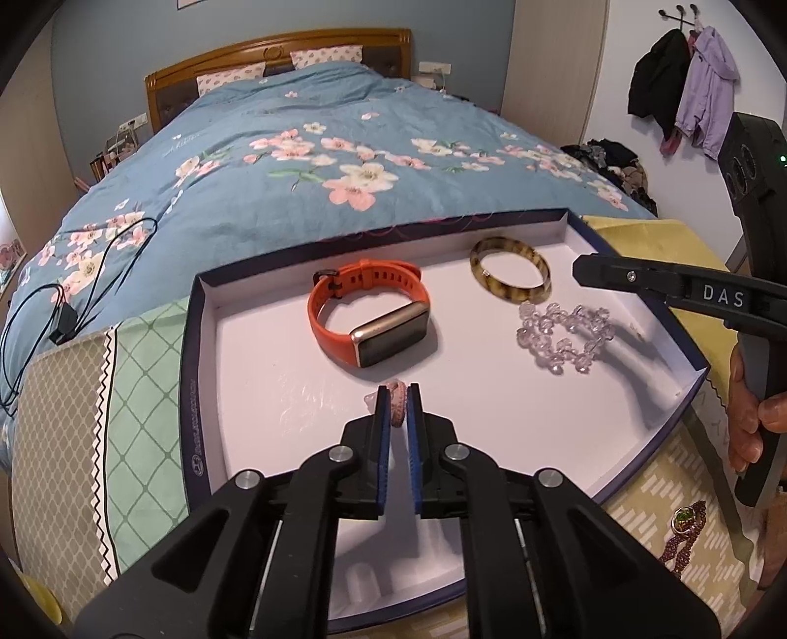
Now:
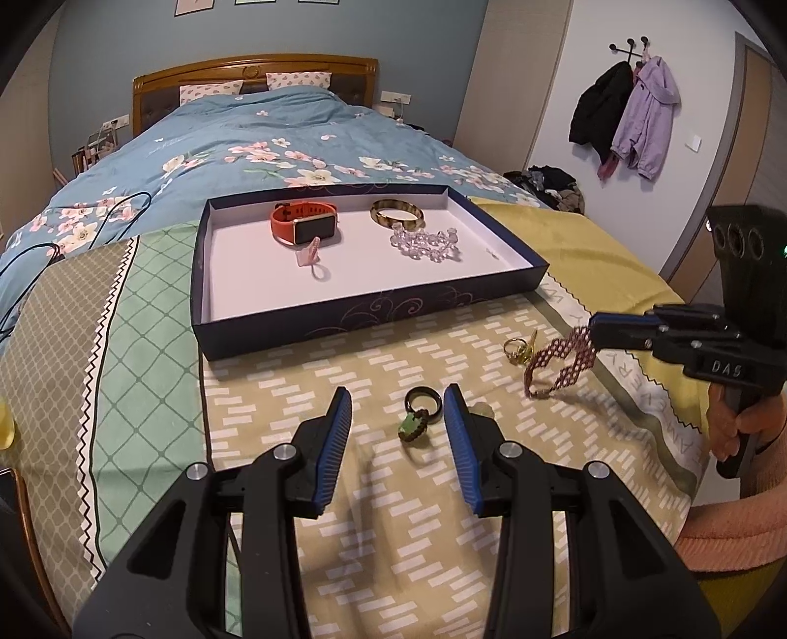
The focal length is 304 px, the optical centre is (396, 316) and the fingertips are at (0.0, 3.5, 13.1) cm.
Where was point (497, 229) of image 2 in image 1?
[647, 297]
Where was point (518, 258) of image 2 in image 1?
[674, 349]
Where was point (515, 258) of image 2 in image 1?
[670, 348]
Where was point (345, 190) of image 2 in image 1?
[428, 230]
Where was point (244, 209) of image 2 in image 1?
[262, 281]
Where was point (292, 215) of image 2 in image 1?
[346, 288]
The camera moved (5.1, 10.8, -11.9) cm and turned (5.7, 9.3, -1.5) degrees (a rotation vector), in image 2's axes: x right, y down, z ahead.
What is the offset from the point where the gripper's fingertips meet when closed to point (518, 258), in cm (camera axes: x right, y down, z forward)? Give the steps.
Match in image 1: (674, 349)
Lens distortion: too large to triangulate
Depth ≈ 30.2 cm
Right of the camera ≈ 13.0 cm
Down from the camera ≈ -6.2 cm
Offset = (right, down, depth) - fingertips = (13.0, -6.2, 30.2) - (0.0, 3.5, 13.1) = (13.0, -9.7, 17.1) cm
Would closing now pinch that exact spot? no
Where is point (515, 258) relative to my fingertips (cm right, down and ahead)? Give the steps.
Match in image 1: (670, 348)
Lens distortion: too large to triangulate
Depth ≈ 30.6 cm
Right of the camera ≈ 12.8 cm
Down from the camera ≈ -6.3 cm
Offset = (right, down, depth) - fingertips = (12.8, -6.3, 30.6) - (0.0, 3.5, 13.1) = (12.8, -9.8, 17.5) cm
Would closing now pinch that exact spot? no
